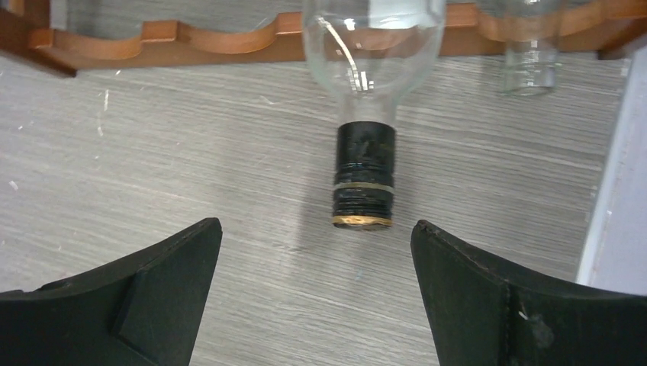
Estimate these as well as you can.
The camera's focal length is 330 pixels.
How far do I need to slide sideways to line up with the scalloped rail seen at (605, 24)?
A) 0.170 m right
B) 0.170 m left
Answer:
A
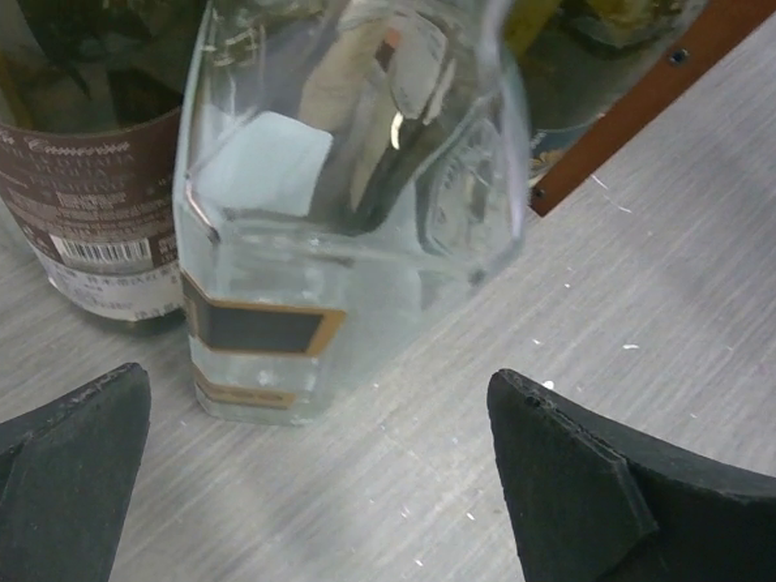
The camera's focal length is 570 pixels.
How far do I need to slide sideways to line up with the wine bottle seen at (56, 71)?
A) 0.053 m left
B) 0.053 m right
Answer:
A
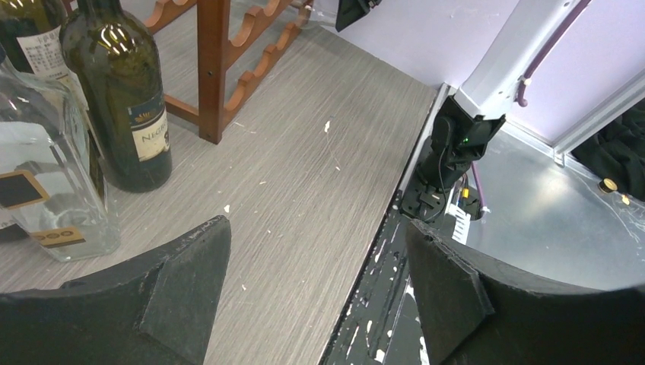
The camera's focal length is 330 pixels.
How far do I need to slide sideways to line up with the wine rack seen at (220, 49)?
A) 0.109 m right
B) 0.109 m left
Answer:
B
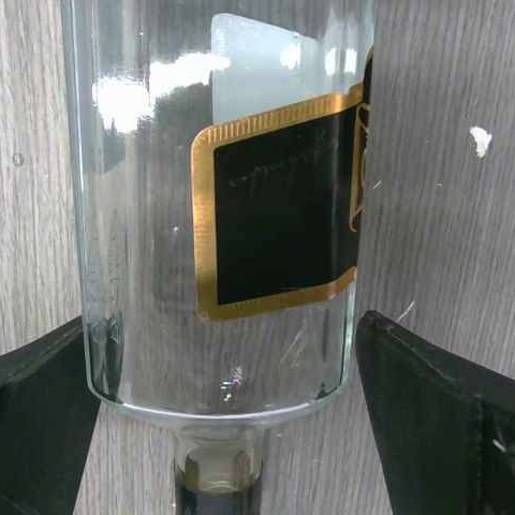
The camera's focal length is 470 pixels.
How far do I need to slide sideways to line up with the bottle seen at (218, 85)? [meters]
Answer:
0.001 m left
